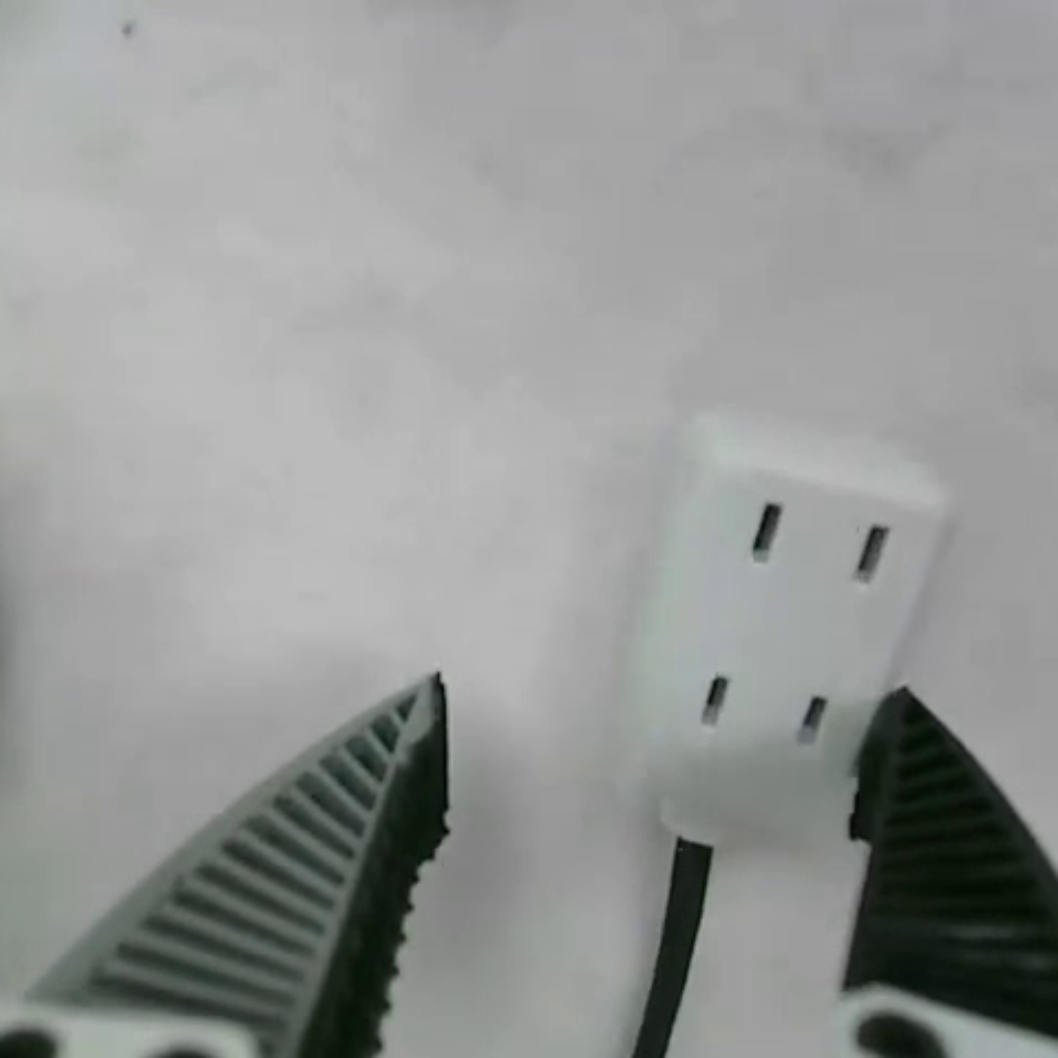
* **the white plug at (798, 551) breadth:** 3.4 cm
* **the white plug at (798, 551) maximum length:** 5.9 cm
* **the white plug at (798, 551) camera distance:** 12.9 cm
